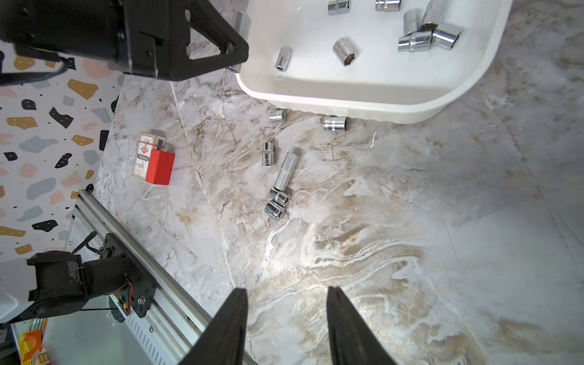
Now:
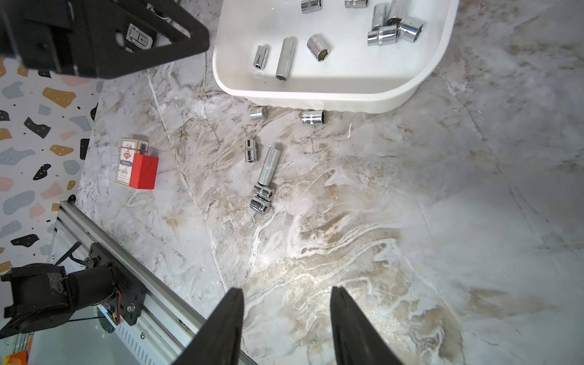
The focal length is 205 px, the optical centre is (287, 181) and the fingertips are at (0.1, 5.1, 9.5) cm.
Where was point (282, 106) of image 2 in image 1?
[302, 110]
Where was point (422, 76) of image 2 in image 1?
[462, 90]
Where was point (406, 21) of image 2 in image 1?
[443, 27]
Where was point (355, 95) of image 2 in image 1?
[384, 105]
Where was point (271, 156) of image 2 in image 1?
[289, 161]
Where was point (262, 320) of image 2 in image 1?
[271, 327]
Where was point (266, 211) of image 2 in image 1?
[281, 217]
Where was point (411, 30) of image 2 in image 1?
[447, 37]
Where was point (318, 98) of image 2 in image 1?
[342, 105]
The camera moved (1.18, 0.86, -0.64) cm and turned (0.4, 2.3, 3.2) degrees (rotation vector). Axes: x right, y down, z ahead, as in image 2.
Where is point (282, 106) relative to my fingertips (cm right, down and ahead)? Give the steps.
In image 1: (302, 110)
Lens distortion: small
Corrected for the turn = (302, 110) rotated by (-0.4, -2.3, -3.2) degrees = (290, 111)
Disparity in x = 290 - 282 = 8 px, too small to triangulate
Depth: about 27.7 cm
Right of the camera: about -0.7 cm
Down from the camera: about -9.4 cm
From the fingertips = (right, down, depth) - fingertips = (-0.7, -9.4, 27.7) - (0.1, 5.1, 9.5) = (-0.8, -14.5, 18.2) cm
Between the fingers? no
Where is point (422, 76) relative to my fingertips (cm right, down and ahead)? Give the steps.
In image 1: (462, 90)
Lens distortion: small
Corrected for the turn = (462, 90) rotated by (-0.4, -2.3, -3.2) degrees = (443, 86)
Disparity in x = 443 - 422 = 21 px
Pixels from centre = 443 - 287 = 156 px
Depth = (focal length * move right - pixels from centre * move ahead) / disparity = (205 * 1.18 - 156 * (-0.64)) / 21 = (241.9 - (-99.84)) / 21 = 341.74 / 21 = 16.3 cm
Right of the camera: about 10.8 cm
Down from the camera: about -7.8 cm
From the fingertips = (right, down, depth) - fingertips = (10.8, -7.8, 16.3) - (0.1, 5.1, 9.5) = (10.7, -12.9, 6.8) cm
Between the fingers? no
